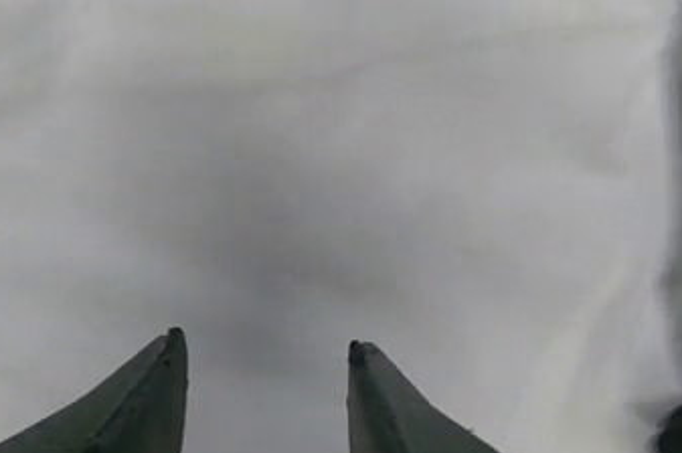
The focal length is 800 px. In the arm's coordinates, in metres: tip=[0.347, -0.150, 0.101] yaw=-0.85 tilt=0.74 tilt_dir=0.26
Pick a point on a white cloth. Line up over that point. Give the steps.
White cloth: pixel (292, 136)
Spot straight below the gripper: (171, 264)
Error right in the image ≈ 0.034 m
Error up in the image ≈ 0.035 m
Image right, in the arm's axes = (cos(yaw), sin(yaw)) = (cos(-0.85), sin(-0.85)) = (0.660, -0.751)
Image up, in the arm's axes = (-sin(yaw), cos(yaw)) = (0.751, 0.660)
Move = error right × image right + error up × image up = 0.034 × (0.660, -0.751) + 0.035 × (0.751, 0.660) = (0.049, -0.002) m
New position = tip + move = (0.347, -0.150) + (0.049, -0.002) = (0.396, -0.152) m
Length of the move = √(0.049² + (-0.002)²) = 0.049 m
Lined up before moving (within 0.02 m)? 0.049 ≥ 0.02, so no
